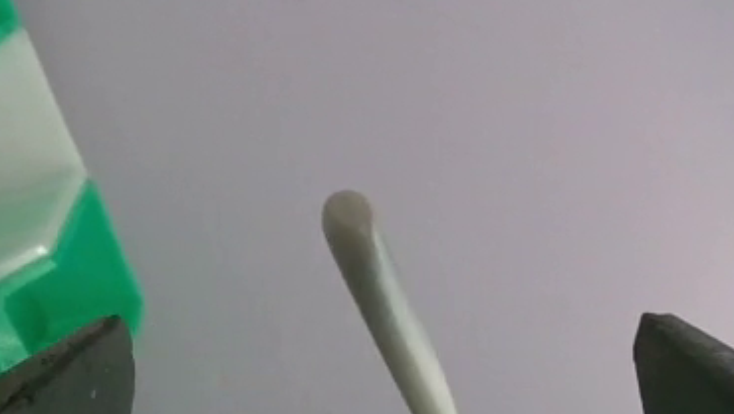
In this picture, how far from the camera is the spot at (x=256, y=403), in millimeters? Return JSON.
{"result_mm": 796}
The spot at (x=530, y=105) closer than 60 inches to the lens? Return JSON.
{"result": true}
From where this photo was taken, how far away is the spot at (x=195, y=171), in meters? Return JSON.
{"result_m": 0.837}
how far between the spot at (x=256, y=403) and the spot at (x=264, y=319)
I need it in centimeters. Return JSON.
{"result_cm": 7.8}
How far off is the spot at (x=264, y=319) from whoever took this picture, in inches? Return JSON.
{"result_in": 31.8}
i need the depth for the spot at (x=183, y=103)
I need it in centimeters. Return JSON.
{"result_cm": 85.0}
